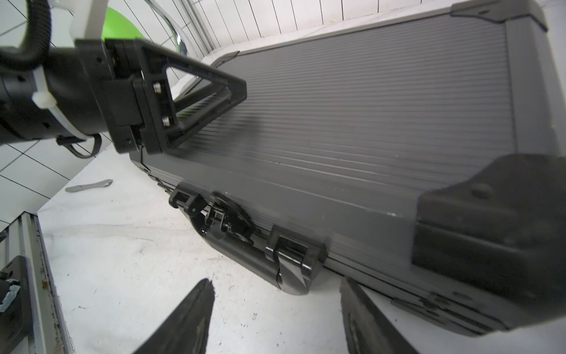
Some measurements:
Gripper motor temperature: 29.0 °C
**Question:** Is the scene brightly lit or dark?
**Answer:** The scene is brightly lit.

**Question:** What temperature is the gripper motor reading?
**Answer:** The gripper motor is reading 29.0 °C.

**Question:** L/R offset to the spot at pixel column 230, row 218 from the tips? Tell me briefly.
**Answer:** About 3.5 cm to the left.

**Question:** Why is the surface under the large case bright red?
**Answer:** The surface under the case is not red; it is white.

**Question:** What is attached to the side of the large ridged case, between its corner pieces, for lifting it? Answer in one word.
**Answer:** Handle

